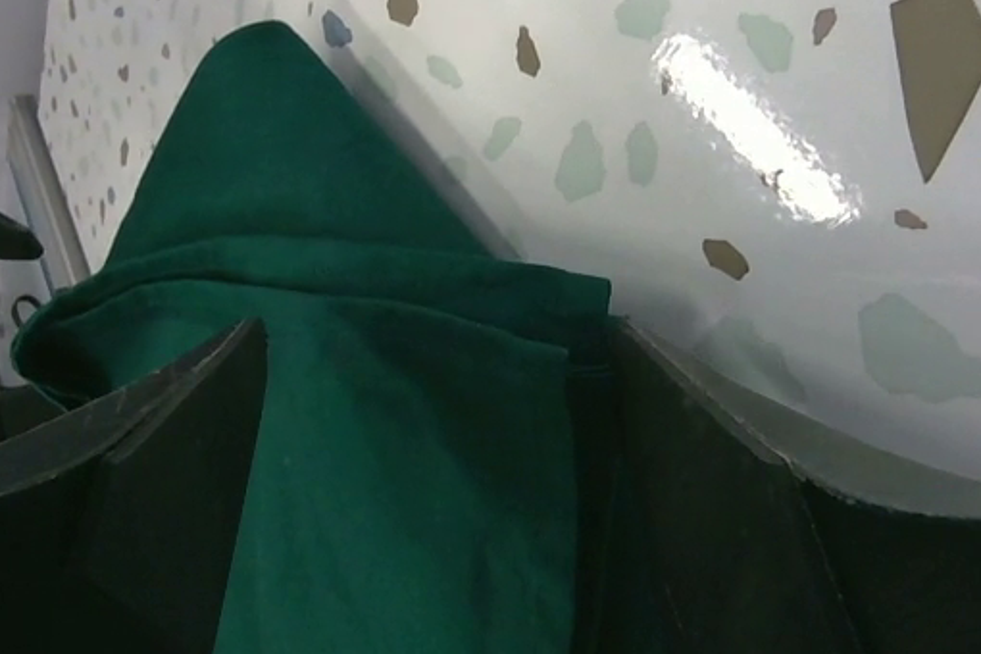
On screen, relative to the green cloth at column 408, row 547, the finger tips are higher.
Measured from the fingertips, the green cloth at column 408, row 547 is 4.8 cm away.
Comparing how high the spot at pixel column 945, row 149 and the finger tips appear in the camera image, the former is higher.
